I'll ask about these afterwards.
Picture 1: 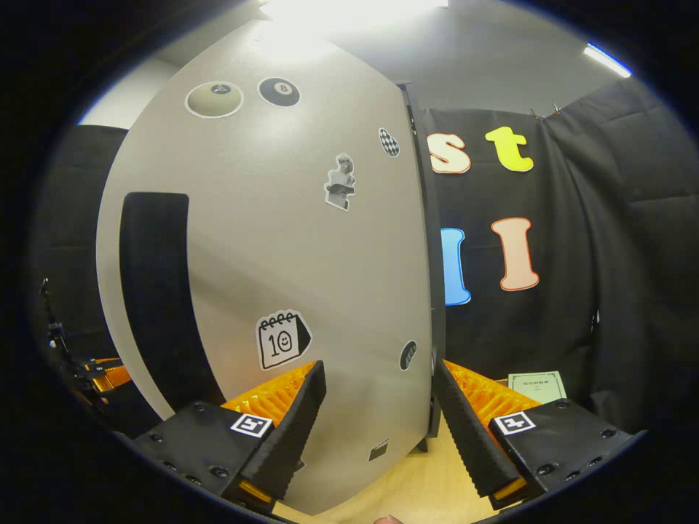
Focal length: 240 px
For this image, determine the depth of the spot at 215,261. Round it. The spot at 215,261 lies at roughly 12 cm from the camera.
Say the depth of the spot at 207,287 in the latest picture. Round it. The z-distance from the camera to the spot at 207,287 in the latest picture is 12 cm.
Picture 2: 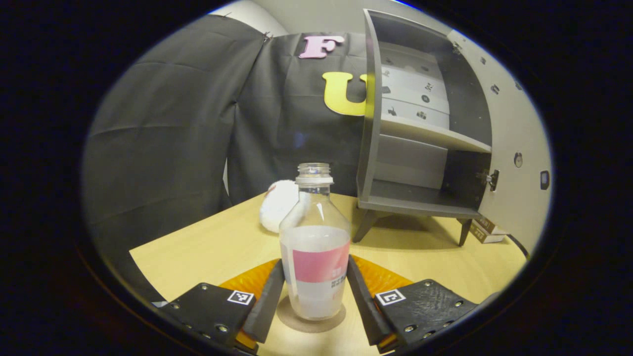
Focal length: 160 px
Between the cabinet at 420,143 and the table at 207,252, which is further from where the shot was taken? Of the table at 207,252 and the cabinet at 420,143, the one sitting further away is the cabinet.
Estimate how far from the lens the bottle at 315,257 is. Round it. The bottle at 315,257 lies at roughly 9 cm from the camera.
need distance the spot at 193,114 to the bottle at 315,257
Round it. Between the spot at 193,114 and the bottle at 315,257, the distance is 116 cm.
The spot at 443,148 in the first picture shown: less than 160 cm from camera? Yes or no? yes
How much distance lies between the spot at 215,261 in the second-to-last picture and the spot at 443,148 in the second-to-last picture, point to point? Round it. The distance from the spot at 215,261 in the second-to-last picture to the spot at 443,148 in the second-to-last picture is 97 cm.
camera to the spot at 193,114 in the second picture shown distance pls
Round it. The spot at 193,114 in the second picture shown sits 73 cm from the camera.
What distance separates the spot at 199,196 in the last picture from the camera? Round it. The distance between the lens and the spot at 199,196 in the last picture is 89 cm.
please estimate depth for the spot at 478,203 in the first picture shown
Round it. Measured from the camera, the spot at 478,203 in the first picture shown is 73 cm away.
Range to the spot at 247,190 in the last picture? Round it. Looking through the camera, the spot at 247,190 in the last picture is about 120 cm away.
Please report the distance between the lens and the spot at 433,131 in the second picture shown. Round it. The spot at 433,131 in the second picture shown is at a depth of 34 cm.
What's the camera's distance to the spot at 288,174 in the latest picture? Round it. Measured from the camera, the spot at 288,174 in the latest picture is 112 cm away.
